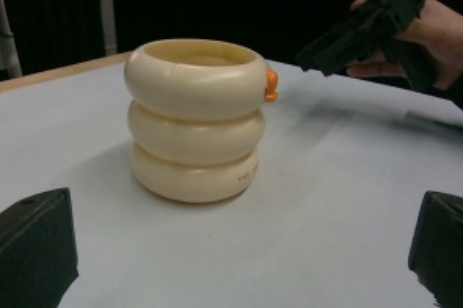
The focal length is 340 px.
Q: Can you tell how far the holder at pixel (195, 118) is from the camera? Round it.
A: About 8 in.
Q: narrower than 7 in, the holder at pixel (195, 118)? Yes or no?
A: Yes.
